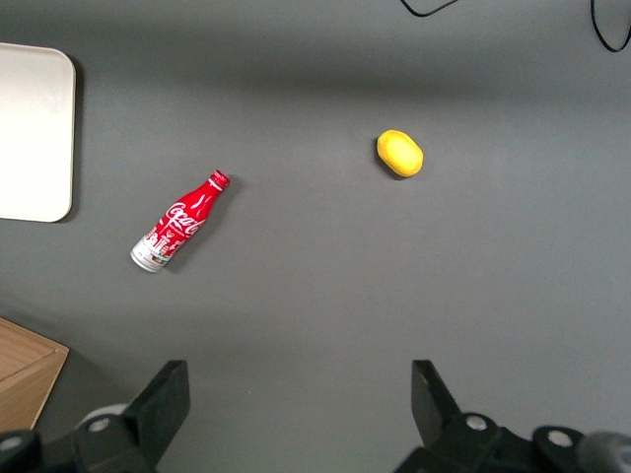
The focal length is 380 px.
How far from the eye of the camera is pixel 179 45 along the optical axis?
593mm

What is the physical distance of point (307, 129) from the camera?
614mm

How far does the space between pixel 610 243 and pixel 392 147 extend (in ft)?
1.41

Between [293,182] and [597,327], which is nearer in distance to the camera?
[293,182]

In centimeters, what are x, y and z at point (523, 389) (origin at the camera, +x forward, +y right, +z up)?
(67.4, 36.3, -27.4)

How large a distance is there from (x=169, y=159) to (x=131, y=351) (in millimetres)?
330

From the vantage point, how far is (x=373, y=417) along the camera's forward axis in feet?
2.19

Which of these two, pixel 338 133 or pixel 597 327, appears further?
pixel 597 327

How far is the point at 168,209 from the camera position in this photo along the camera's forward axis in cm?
61.9

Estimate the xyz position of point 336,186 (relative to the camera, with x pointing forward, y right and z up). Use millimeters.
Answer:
(625, 27, 83)

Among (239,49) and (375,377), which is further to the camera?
(375,377)

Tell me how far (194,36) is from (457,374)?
715 mm

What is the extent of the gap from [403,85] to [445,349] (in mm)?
453

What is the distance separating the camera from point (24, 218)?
613 mm

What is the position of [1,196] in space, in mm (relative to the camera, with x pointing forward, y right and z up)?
(609, -515, 66)

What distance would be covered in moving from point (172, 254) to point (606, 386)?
0.79m

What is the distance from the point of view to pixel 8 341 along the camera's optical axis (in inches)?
23.18

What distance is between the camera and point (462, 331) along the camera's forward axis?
25.93 inches

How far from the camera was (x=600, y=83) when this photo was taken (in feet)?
2.06

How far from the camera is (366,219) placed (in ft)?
2.07

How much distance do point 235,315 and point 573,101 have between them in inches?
26.44
